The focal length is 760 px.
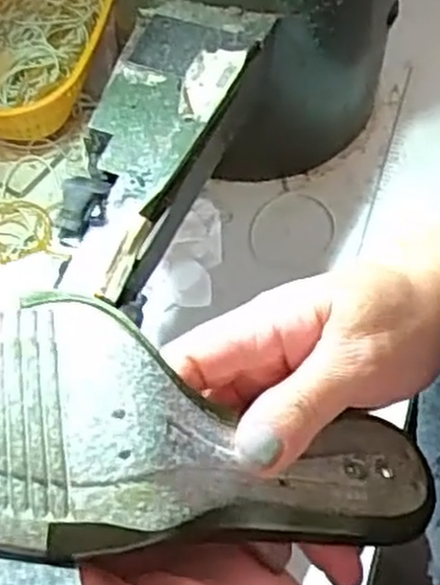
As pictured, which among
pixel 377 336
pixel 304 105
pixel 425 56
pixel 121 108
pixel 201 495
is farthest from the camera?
pixel 425 56

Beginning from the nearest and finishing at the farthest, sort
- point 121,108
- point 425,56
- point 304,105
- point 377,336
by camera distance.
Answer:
1. point 377,336
2. point 121,108
3. point 304,105
4. point 425,56

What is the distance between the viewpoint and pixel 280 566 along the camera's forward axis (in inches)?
10.55

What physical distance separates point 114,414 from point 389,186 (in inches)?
18.33

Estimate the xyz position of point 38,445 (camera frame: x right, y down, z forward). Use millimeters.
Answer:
(-52, 44, 220)

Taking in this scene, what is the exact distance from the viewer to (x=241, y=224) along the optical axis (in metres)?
0.62

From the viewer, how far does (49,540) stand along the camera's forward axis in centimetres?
20.9

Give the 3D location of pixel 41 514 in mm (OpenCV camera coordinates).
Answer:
(-49, 61, 211)

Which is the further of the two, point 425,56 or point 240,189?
point 425,56

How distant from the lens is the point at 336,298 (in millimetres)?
279

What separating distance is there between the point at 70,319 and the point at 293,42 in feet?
1.09

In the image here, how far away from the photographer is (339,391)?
267mm

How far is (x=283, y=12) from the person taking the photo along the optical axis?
1.557ft

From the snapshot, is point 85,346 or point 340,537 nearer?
point 85,346

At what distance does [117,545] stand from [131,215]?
23.5 cm

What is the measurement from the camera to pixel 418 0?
0.73 metres

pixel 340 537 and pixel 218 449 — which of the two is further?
pixel 340 537

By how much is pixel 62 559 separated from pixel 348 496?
12.2 centimetres

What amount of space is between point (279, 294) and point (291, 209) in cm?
34.7

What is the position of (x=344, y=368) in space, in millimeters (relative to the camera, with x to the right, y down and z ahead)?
(43, 26, 267)

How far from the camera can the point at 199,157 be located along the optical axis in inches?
17.79

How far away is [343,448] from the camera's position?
0.30m

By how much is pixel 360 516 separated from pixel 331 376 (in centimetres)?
5.9
